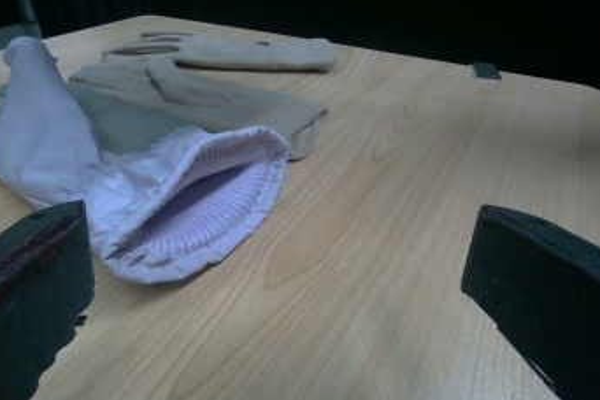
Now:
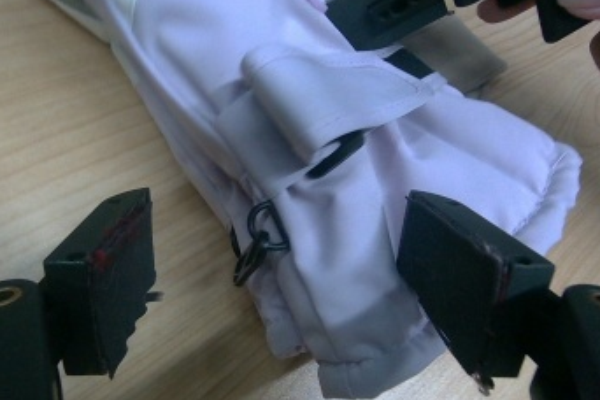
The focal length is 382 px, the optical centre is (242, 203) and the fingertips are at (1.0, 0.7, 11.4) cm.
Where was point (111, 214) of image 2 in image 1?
[24, 234]
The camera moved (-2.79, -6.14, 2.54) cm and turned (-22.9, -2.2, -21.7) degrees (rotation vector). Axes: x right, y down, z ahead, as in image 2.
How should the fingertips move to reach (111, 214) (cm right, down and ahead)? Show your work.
Match in image 1: (24, 234)
Lens distortion: small
With the camera's turn undone = (24, 234) rotated by (22.9, 2.2, 21.7) degrees = (58, -7)
Shift in y = -7 - 214 = -221 px
Pixels from centre = -7 - 203 = -210 px
Depth = (focal length × move down - pixels from centre × move ahead) / shift = (382 × (-6.14) - (-210) × 2.54) / (-221) = (-2345.48 - (-533.4)) / (-221) = -1812.08 / (-221) = 8.2 cm
Right of the camera = (x - centre x) × depth / focal length = (111 - 242) × 8.2 / 382 = -2.8 cm
Down from the camera = (y - centre y) × depth / focal length = (214 - 203) × 8.2 / 382 = 0.2 cm
Offset = (right, down, depth) - fingertips = (-2.8, 0.2, 8.2) - (1.0, 0.7, 11.4) = (-3.8, -0.5, -3.2) cm
Is that point where the fingertips would close? maybe
